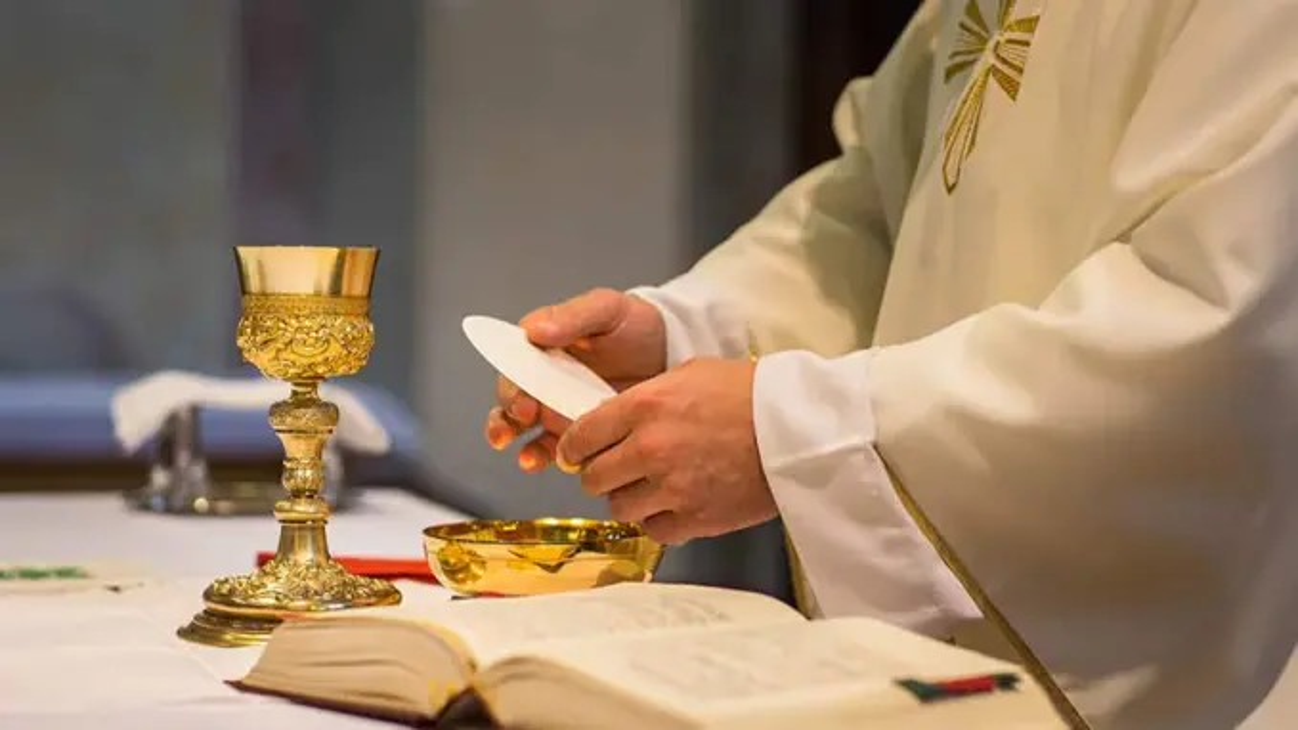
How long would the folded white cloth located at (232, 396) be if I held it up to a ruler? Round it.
0.2 meters

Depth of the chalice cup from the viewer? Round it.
1.6 meters

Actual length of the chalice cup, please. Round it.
0.2 meters

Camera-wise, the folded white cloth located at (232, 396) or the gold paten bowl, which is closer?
the gold paten bowl

